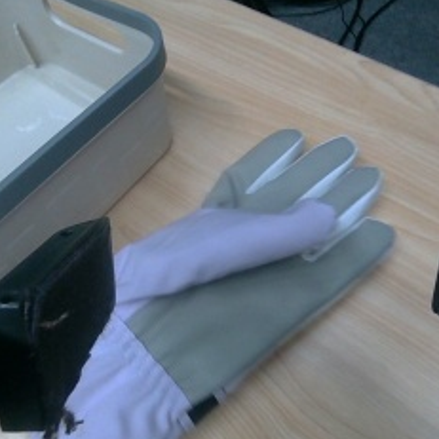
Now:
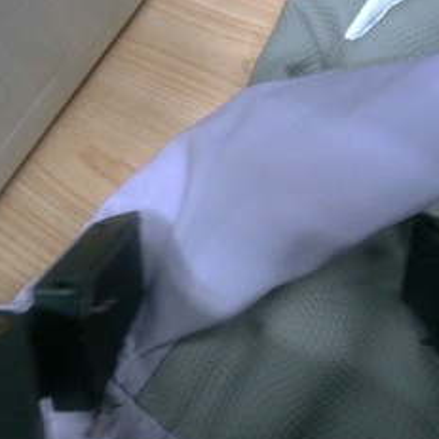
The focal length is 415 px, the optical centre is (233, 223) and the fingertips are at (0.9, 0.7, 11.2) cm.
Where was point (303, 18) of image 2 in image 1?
[229, 180]
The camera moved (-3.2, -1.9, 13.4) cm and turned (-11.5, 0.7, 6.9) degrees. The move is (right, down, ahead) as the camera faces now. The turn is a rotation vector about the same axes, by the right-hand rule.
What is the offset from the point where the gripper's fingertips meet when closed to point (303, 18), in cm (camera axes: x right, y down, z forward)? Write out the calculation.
Same point in image 1: (229, 180)
Lens distortion: small
With the camera's turn undone = (229, 180) rotated by (11.5, -0.7, -6.9) degrees = (213, 94)
Shift in x = 213 - 303 = -90 px
Pixels from centre = 213 - 233 = -20 px
Depth = (focal length · move right - pixels from centre · move ahead) / shift = (415 · (-3.2) - (-20) · 13.4) / (-90) = (-1328 - (-268)) / (-90) = -1060 / (-90) = 11.8 cm
Right of the camera = (x - centre x) · depth / focal length = (303 - 233) · 11.8 / 415 = 2.0 cm
Down from the camera = (y - centre y) · depth / focal length = (18 - 223) · 11.8 / 415 = -5.8 cm
Offset = (right, down, depth) - fingertips = (2.0, -5.8, 11.8) - (0.9, 0.7, 11.2) = (1.1, -6.5, 0.6) cm
If I closed now, would that point be between the fingertips? no
